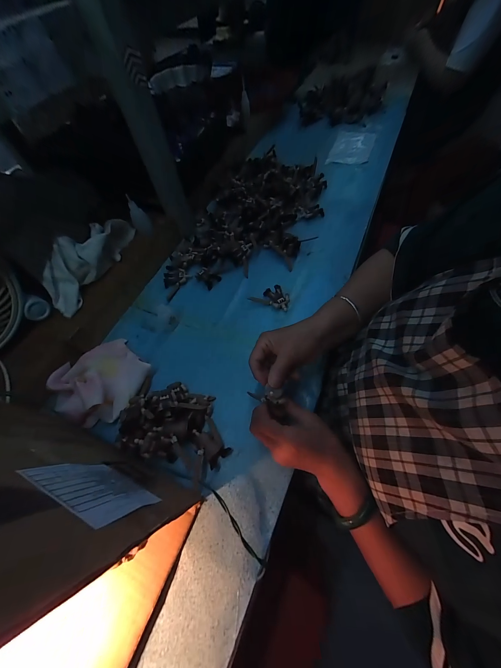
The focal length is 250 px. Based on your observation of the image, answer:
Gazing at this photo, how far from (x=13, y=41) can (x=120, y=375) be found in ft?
1.433

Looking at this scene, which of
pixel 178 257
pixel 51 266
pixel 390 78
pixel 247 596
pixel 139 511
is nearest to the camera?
pixel 139 511

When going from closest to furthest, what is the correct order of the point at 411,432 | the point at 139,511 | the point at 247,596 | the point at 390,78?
the point at 139,511
the point at 411,432
the point at 247,596
the point at 390,78

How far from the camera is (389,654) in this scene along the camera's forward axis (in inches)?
28.49

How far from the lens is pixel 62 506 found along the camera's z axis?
16.5 cm

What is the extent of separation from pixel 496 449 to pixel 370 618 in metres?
1.023

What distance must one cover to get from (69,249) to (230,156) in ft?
1.598

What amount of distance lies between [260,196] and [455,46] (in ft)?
3.431

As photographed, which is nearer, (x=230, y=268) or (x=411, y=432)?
(x=411, y=432)

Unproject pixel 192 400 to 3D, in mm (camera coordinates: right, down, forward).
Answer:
(-93, 108, 398)

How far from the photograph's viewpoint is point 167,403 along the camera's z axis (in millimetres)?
374

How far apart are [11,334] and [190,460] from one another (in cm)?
36.5

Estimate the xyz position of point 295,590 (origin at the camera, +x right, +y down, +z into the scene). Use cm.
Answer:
(14.6, 83.2, 79.6)

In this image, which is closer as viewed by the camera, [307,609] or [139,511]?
[139,511]

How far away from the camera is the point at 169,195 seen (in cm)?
57.4

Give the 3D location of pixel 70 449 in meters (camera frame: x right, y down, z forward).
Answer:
(-0.206, 0.132, 0.281)

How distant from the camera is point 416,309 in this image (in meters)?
0.260

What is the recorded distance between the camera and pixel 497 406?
16.6cm

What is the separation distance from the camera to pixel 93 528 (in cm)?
16.0

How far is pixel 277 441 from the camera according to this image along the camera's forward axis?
30.1 centimetres

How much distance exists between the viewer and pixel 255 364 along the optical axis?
13.70 inches

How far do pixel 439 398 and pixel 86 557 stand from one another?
267 mm

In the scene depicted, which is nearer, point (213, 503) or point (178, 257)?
point (213, 503)
